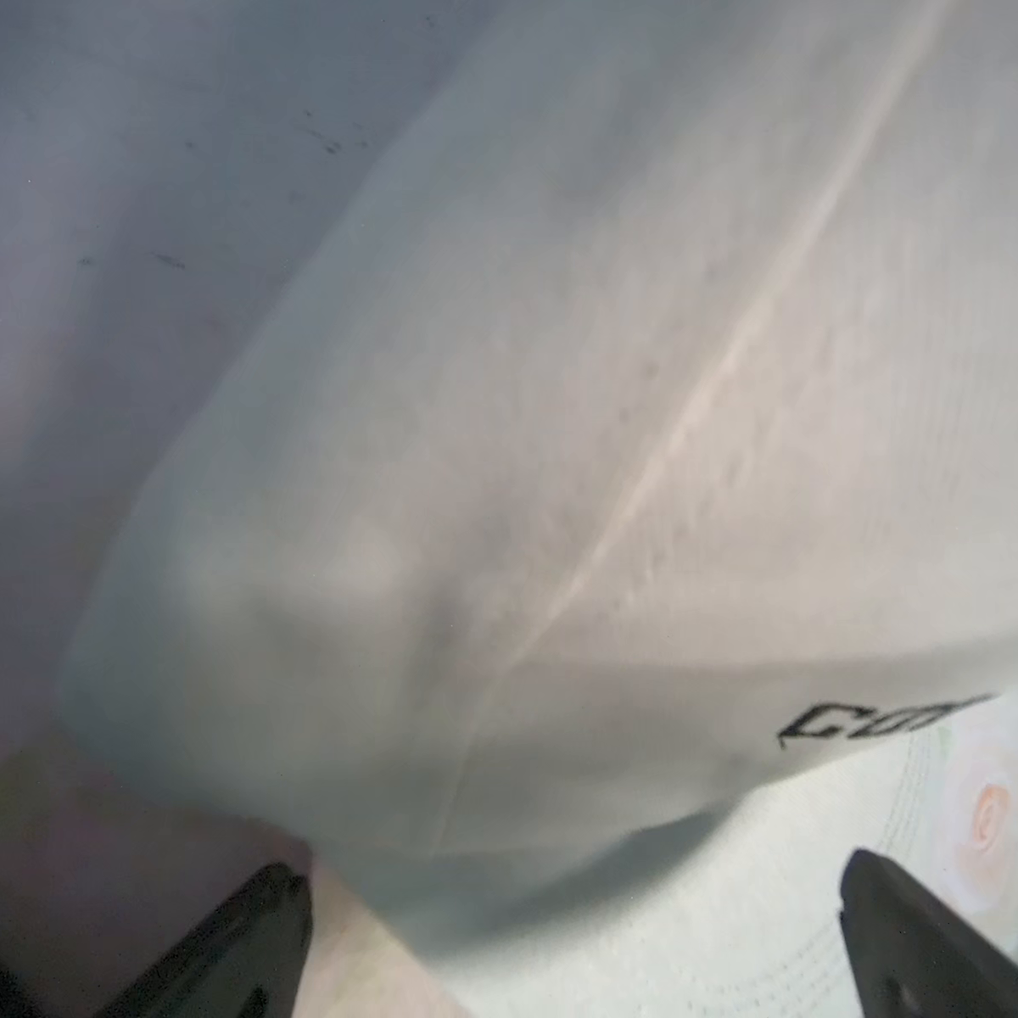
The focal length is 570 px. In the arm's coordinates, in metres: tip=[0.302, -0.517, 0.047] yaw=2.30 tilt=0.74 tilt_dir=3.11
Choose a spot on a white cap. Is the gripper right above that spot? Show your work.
White cap: pixel (821, 348)
Going straight down, the gripper lands at: (512, 818)
Gap right in the image ≈ -0.010 m, ignoring height (the point only appears right of the landing spot because of the viewpoint)
Gap up in the image ≈ 0.064 m
Image right, in the arm's axes = (cos(yaw), sin(yaw)) = (cos(2.30), sin(2.30)) = (-0.666, 0.746)
Image up, in the arm's axes = (-sin(yaw), cos(yaw)) = (-0.746, -0.666)
Move = gap right × image right + gap up × image up = -0.010 × (-0.666, 0.746) + 0.064 × (-0.746, -0.666) = (-0.041, -0.050) m
New position = tip + move = (0.302, -0.517) + (-0.041, -0.050) = (0.261, -0.567) m
Length of the move = √((-0.041)² + (-0.050)²) = 0.065 m
Lined up (within 0.02 m)? 0.065 ≥ 0.02, so no
